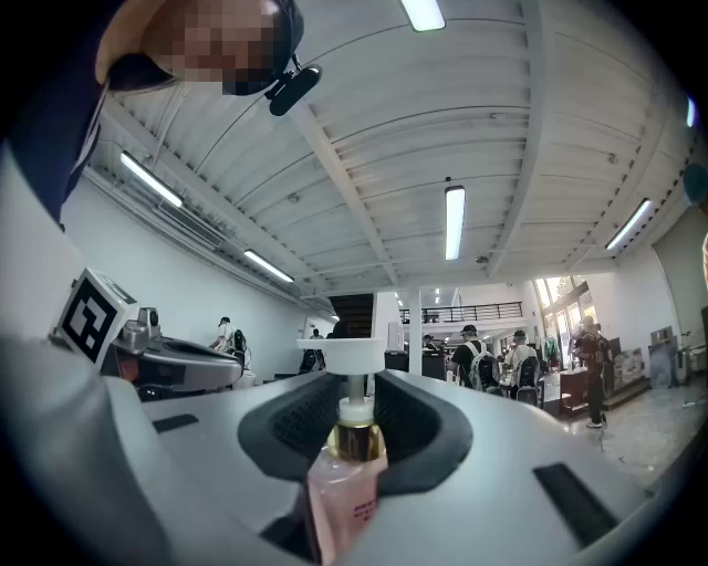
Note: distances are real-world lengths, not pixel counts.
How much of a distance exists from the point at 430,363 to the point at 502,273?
2.371 m

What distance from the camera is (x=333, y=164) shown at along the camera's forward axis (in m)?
1.428

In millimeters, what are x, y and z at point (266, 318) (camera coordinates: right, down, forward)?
(-2589, 941, 4457)

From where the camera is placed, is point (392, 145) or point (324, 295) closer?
point (392, 145)

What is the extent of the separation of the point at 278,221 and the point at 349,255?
1429mm

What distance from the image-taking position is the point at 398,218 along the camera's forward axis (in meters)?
2.216

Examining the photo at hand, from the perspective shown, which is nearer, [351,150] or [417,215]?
[351,150]

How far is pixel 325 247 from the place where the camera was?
3.043m

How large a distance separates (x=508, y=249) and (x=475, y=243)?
0.544 metres

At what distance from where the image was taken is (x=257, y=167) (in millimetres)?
1598

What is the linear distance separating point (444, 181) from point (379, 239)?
49.47 inches

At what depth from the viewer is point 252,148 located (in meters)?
1.371

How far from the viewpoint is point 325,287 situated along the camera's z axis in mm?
4341

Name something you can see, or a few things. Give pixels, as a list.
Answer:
- pump bottle (344, 486)

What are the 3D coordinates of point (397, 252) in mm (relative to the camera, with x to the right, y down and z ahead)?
(761, -614, 2960)

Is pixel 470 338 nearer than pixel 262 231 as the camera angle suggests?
Yes

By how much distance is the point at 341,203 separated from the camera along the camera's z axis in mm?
2100

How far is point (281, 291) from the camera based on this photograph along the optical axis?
14.916 ft
